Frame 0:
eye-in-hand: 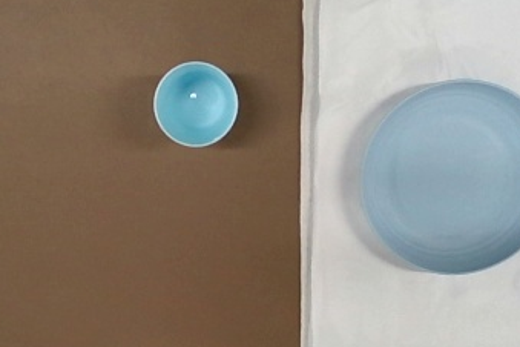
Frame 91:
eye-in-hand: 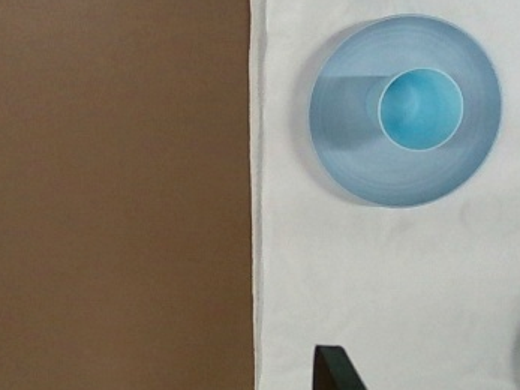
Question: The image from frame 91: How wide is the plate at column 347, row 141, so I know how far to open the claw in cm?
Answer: 19.8 cm.

